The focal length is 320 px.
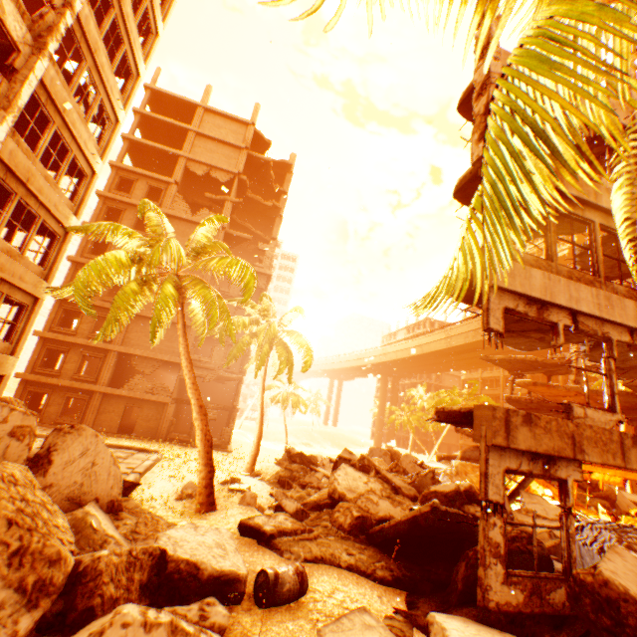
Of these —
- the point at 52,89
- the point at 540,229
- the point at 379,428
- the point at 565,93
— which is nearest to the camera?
the point at 565,93

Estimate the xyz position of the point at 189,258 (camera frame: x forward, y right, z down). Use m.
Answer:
(13.79, -5.58, -2.61)

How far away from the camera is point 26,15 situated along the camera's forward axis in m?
9.20

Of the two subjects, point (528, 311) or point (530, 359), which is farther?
point (530, 359)

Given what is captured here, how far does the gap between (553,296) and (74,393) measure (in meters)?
28.7

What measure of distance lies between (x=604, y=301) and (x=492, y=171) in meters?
7.78

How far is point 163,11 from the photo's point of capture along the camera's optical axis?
16984mm

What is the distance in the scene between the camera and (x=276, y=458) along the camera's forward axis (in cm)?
2566

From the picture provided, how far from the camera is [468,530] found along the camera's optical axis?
6.84 meters

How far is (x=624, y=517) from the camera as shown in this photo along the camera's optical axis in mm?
13844

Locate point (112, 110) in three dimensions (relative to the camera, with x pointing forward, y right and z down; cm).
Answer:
(1446, -933, -942)

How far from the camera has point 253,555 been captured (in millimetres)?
7082

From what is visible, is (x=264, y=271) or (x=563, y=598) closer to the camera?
(x=563, y=598)

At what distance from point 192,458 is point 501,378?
50.9 meters

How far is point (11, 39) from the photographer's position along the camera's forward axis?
349 inches

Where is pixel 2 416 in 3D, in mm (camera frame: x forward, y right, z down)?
(4828, -4790, 1486)

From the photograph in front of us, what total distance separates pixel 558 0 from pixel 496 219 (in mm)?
1377

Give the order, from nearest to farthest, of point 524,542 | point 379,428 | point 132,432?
point 524,542
point 132,432
point 379,428

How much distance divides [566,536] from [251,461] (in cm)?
1472

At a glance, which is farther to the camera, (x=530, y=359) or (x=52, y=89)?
(x=530, y=359)

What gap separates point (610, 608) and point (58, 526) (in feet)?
22.9

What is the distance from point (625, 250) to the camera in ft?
11.0

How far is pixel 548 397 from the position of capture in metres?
18.7
